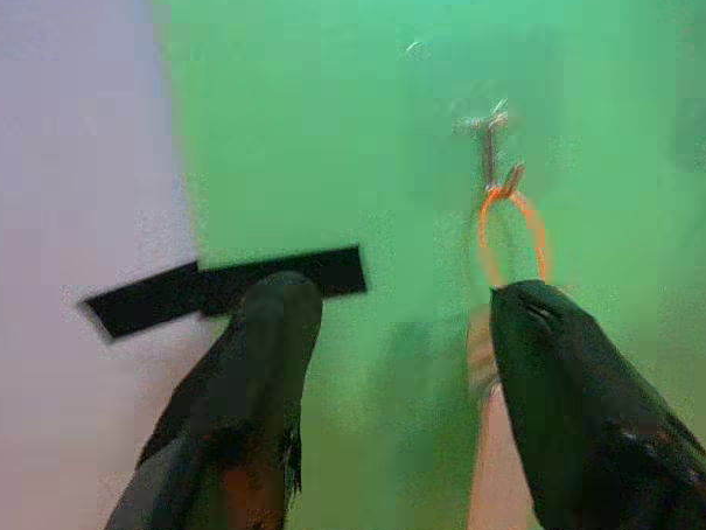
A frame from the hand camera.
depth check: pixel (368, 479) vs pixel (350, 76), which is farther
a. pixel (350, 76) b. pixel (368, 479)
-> b.
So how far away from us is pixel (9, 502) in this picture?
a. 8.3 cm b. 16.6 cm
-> b.
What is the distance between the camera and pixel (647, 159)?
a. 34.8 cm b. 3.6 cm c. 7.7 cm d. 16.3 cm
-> d.
